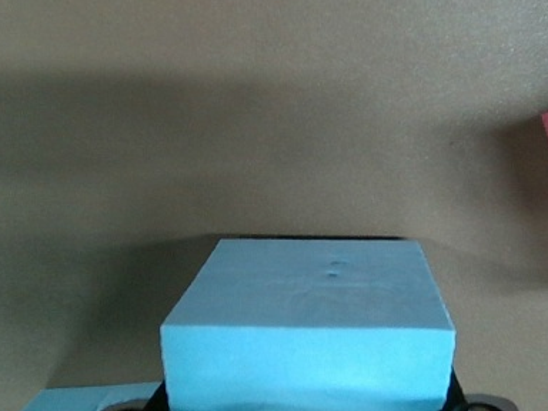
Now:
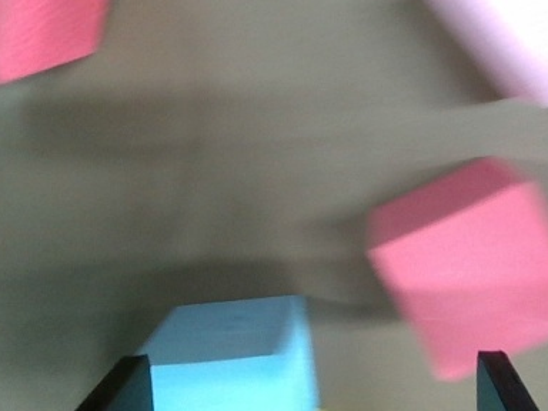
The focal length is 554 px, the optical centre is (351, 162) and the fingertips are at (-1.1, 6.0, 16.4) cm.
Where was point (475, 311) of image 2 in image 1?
out of view
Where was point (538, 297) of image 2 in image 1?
out of view
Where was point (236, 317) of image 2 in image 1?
[331, 263]
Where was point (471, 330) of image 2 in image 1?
out of view
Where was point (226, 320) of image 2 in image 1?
[315, 266]
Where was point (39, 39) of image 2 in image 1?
out of view
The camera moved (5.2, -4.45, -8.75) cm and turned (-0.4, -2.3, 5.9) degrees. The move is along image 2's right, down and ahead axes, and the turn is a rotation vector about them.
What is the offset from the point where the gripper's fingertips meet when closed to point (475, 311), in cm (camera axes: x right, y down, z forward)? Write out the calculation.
Same point in image 1: out of view, so can't triangulate
Depth by eye: about 20.4 cm
Right of the camera = (x - centre x) * depth / focal length = (475 - 351) * 20.4 / 554 = 4.6 cm
Down from the camera = (y - centre y) * depth / focal length = (311 - 162) * 20.4 / 554 = 5.5 cm
From the fingertips = (right, down, depth) - fingertips = (4.6, 5.5, 20.4) - (-1.1, 6.0, 16.4) = (5.7, -0.5, 4.0) cm
Between the fingers? no
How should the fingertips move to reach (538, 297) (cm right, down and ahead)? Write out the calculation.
Same point in image 1: out of view, so can't triangulate
Depth by eye: about 20.2 cm
Right of the camera = (x - centre x) * depth / focal length = (538 - 351) * 20.2 / 554 = 6.8 cm
Down from the camera = (y - centre y) * depth / focal length = (297 - 162) * 20.2 / 554 = 4.9 cm
From the fingertips = (right, down, depth) - fingertips = (6.8, 4.9, 20.2) - (-1.1, 6.0, 16.4) = (7.9, -1.1, 3.8) cm
Between the fingers? no
